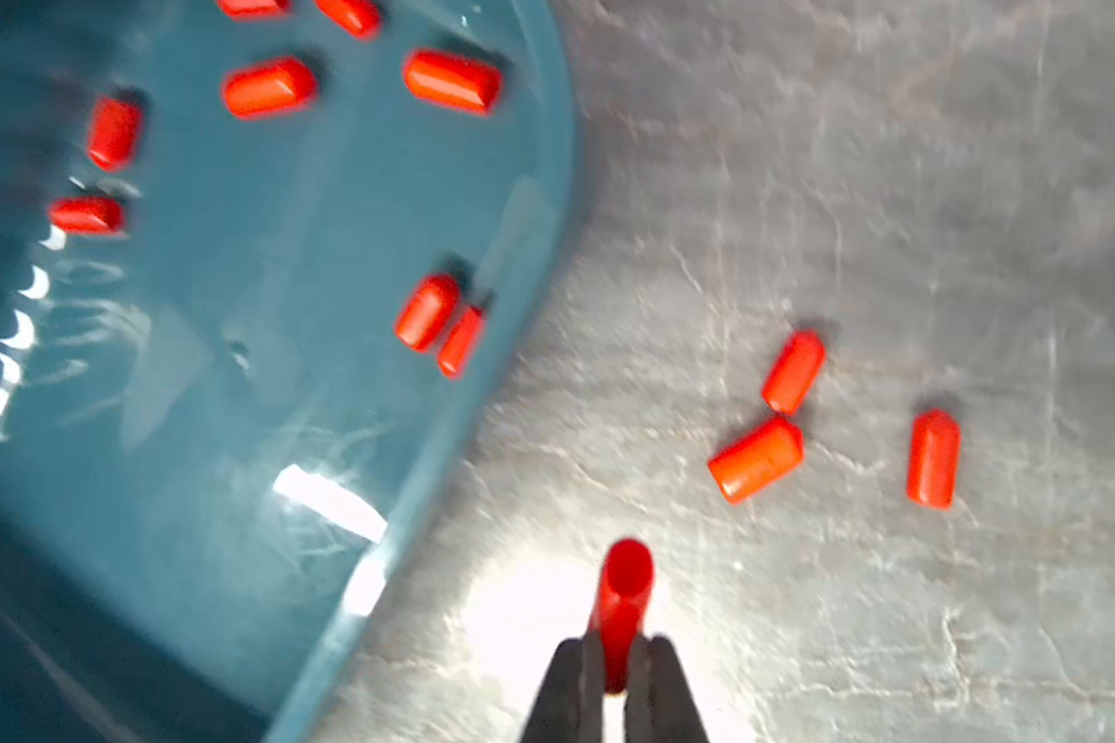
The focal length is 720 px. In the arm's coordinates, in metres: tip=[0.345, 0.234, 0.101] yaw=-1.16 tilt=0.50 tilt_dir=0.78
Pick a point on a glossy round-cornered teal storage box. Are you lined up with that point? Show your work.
Glossy round-cornered teal storage box: at (36, 492)
Spot straight below the gripper: (606, 690)
Error right in the image ≈ -0.193 m
Error up in the image ≈ -0.010 m, ignoring height (the point only appears above the landing spot because of the viewpoint)
Image right, in the arm's axes = (cos(yaw), sin(yaw)) = (cos(-1.16), sin(-1.16)) = (0.399, -0.917)
Image up, in the arm's axes = (-sin(yaw), cos(yaw)) = (0.917, 0.399)
Move = error right × image right + error up × image up = -0.193 × (0.399, -0.917) + (-0.010) × (0.917, 0.399) = (-0.086, 0.173) m
Target = tip + move = (0.345, 0.234) + (-0.086, 0.173) = (0.259, 0.407) m
Length of the move = √((-0.086)² + 0.173²) = 0.193 m
Lined up (within 0.02 m)? 0.193 ≥ 0.02, so no
